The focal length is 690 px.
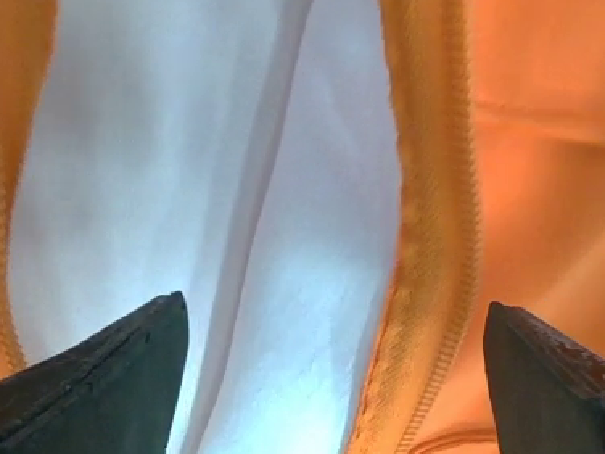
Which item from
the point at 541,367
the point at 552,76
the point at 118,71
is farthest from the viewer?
the point at 552,76

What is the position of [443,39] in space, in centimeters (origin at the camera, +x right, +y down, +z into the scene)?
(3.0, -4.0, 14.5)

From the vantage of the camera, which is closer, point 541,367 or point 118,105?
point 541,367

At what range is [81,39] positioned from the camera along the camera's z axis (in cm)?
15.2

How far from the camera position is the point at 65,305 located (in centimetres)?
17.4

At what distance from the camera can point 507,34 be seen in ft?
0.55

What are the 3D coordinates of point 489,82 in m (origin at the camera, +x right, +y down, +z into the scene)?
(0.047, -0.036, 0.169)

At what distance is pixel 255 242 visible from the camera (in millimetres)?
184

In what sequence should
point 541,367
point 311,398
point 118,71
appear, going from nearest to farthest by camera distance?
point 541,367, point 118,71, point 311,398

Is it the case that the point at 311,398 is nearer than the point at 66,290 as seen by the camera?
No

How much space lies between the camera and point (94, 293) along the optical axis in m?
0.17

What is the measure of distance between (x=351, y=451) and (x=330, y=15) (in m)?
0.12

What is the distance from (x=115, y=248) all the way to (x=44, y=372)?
73mm

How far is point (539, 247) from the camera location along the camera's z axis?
20.6 centimetres

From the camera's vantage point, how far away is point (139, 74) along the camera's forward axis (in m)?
0.16

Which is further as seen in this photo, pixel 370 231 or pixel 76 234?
pixel 370 231

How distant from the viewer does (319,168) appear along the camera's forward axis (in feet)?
0.59

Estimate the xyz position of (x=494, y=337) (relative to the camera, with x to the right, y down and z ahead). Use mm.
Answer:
(38, 22, 135)

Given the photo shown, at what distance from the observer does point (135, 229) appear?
17.2cm

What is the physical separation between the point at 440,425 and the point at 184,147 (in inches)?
4.74

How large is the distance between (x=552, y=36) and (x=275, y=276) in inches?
3.77

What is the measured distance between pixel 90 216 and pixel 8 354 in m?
0.04

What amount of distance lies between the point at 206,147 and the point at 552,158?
9.8 centimetres
